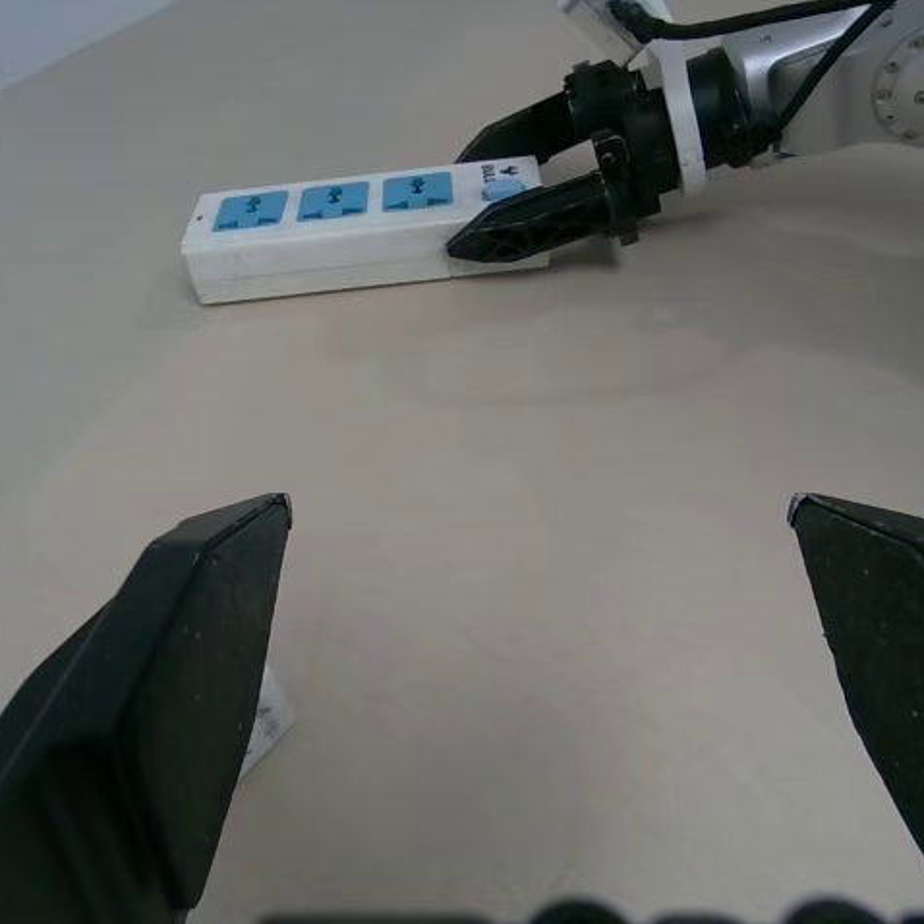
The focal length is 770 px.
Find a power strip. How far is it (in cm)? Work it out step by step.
Position in the image: (352, 232)
Edge pixels: (182, 252), (470, 219)
Span in pixels = √((470 - 182)² + (252 - 219)²) = 290 px
Real span ≈ 13.5 cm
Distance = focal length · real span / span in pixels = 770 · 13.5 / 290 = 35.8 cm
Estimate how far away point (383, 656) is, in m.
0.229
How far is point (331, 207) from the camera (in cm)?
36.3
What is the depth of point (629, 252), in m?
0.362
